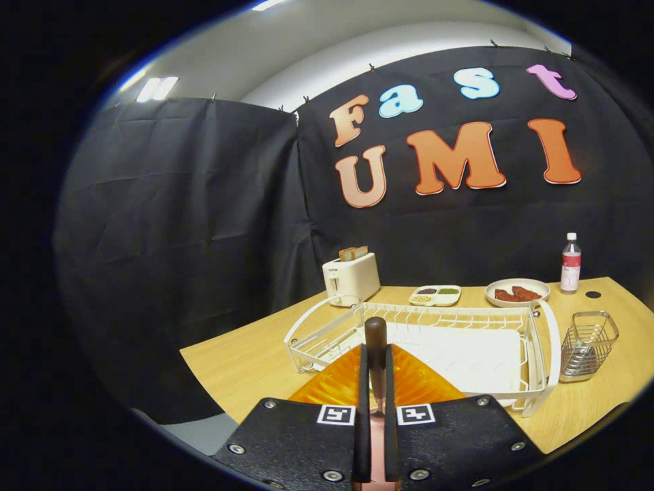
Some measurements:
- Based on this photo, what's the distance between the small divided dish at (434, 295) and the ribbed orange plate at (331, 391)?
Options: 37.6 centimeters | 60.3 centimeters | 23.4 centimeters | 14.6 centimeters
- 60.3 centimeters
- Give me the depth of the small divided dish at (434, 295).
Options: 58.8 centimeters | 104.9 centimeters
- 58.8 centimeters
- farther from camera: the spot at (394, 232) than the ribbed orange plate at (331, 391)?
Options: Yes | No
- Yes
- Camera distance of the spoon at (375, 332)?
Options: 20.8 centimeters | 12.1 centimeters
- 12.1 centimeters
- Who's farther from the camera here, the cream toaster at (351, 278) or the spot at (409, 194)?
Options: the cream toaster at (351, 278) | the spot at (409, 194)
- the spot at (409, 194)
- What distance is the spot at (466, 100) from the camera at?
Options: 103.4 centimeters | 55.7 centimeters
- 55.7 centimeters
